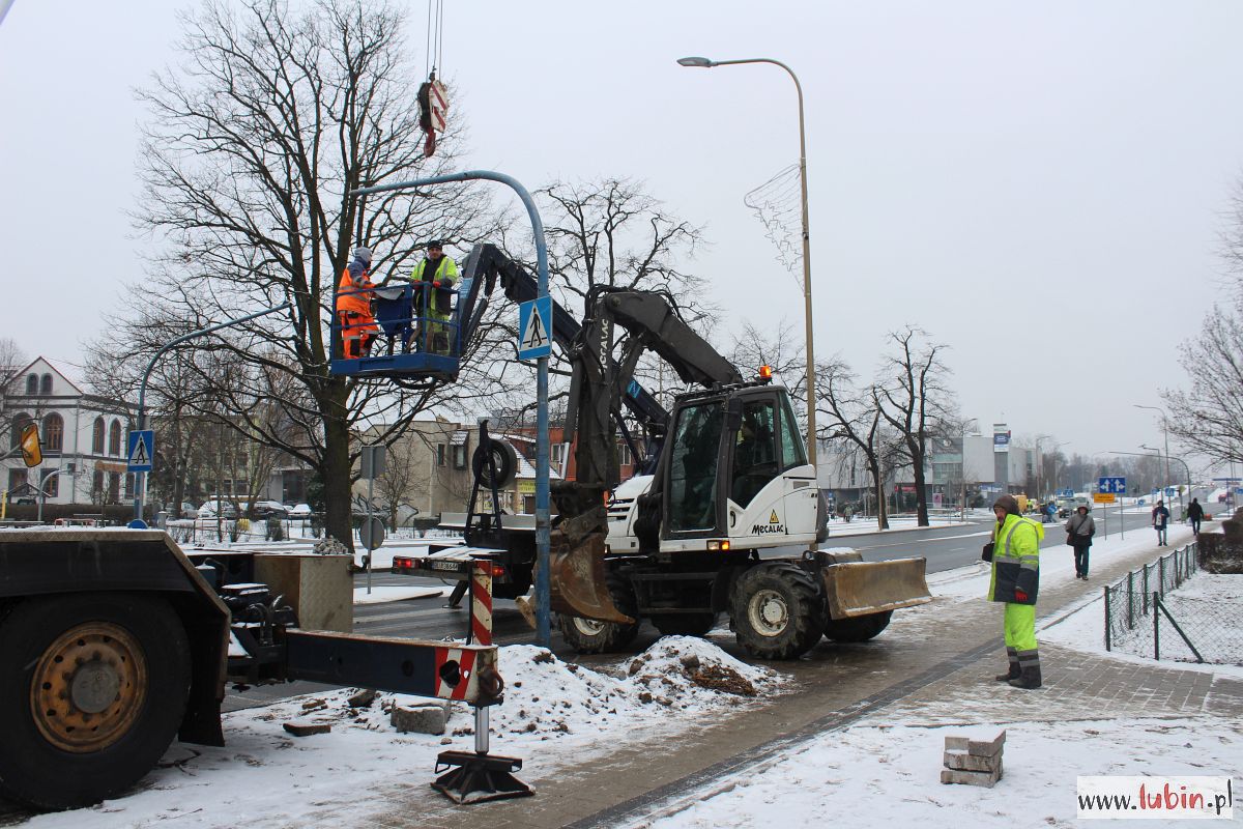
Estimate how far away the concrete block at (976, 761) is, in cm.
558.2
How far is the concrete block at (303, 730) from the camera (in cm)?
703.1
